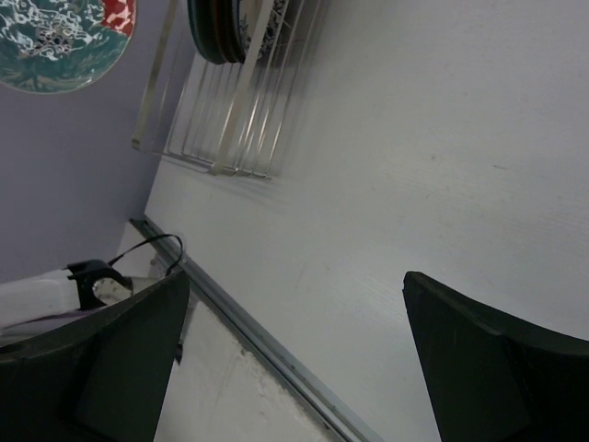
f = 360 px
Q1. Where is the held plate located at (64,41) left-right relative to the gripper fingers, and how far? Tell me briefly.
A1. I'd say 0.252 m to the left.

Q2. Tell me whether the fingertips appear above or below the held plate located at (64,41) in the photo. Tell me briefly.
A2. In the photo, the fingertips are below the held plate located at (64,41).

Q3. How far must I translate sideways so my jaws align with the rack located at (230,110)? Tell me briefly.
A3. I'd say 0.075 m to the left.

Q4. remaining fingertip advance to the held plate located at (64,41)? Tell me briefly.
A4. Roughly 0.330 m.

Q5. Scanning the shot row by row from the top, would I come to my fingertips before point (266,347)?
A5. Yes.

